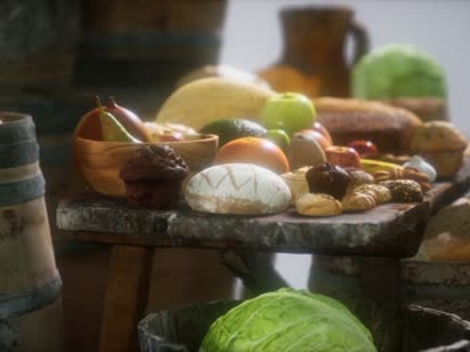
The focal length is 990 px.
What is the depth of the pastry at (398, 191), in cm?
220.3
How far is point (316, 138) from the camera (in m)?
2.663
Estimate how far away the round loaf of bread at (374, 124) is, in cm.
310.4
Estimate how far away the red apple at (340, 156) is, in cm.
247.3
